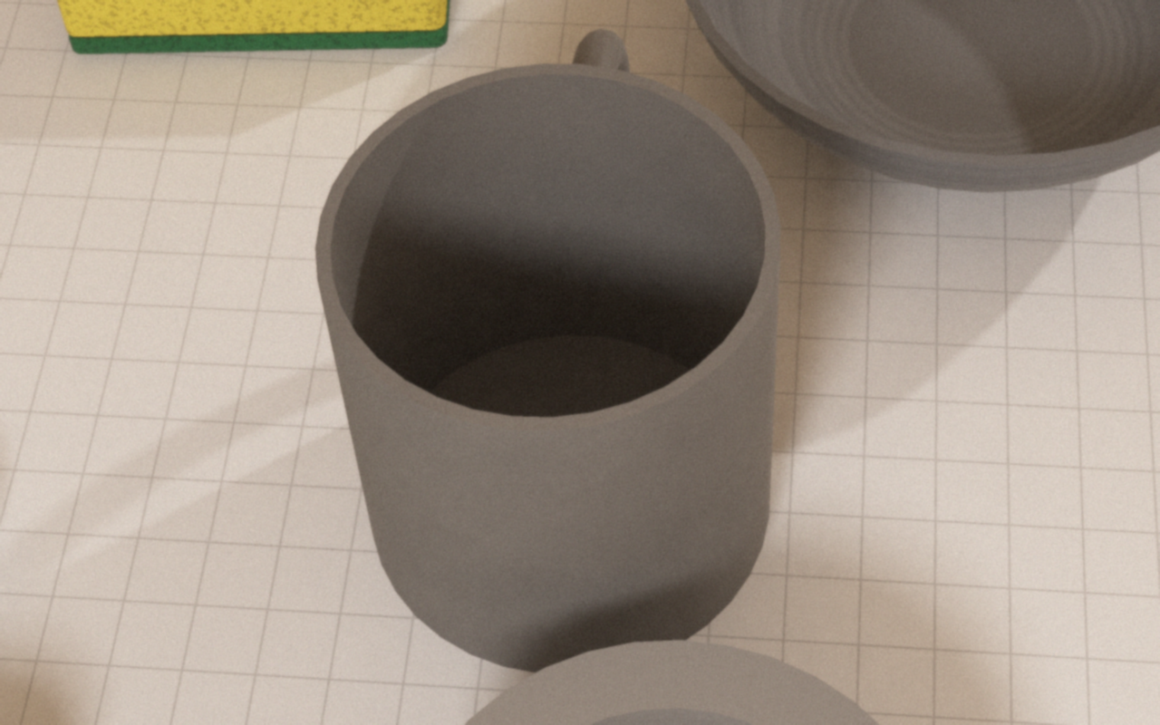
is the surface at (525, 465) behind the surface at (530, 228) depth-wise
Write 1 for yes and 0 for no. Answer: 0
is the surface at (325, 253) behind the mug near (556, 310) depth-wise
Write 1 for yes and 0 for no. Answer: 0
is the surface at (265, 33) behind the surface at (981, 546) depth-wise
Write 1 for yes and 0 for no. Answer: 1
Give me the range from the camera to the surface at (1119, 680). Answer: 51.8 centimeters
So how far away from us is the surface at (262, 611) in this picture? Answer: 53.6 centimeters
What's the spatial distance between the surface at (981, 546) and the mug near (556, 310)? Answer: 11.2 centimeters
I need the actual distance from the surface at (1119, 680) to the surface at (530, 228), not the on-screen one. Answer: 16.2 centimeters
